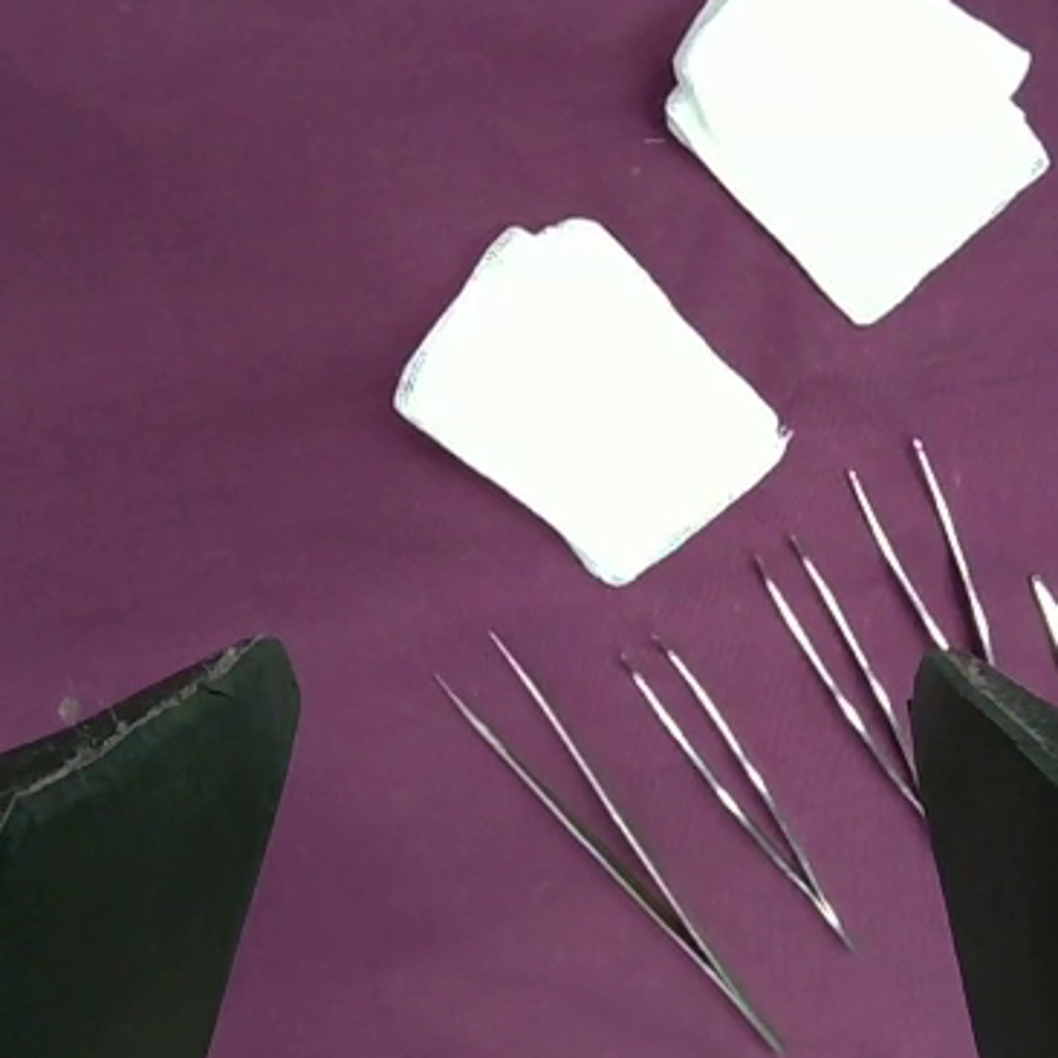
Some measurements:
Edge to edge, how wide is the cloth at (x=565, y=383)?
~7.1 cm
Identify the one closer to the camera: the tweezers at (x=643, y=883) or the cloth at (x=565, y=383).
the cloth
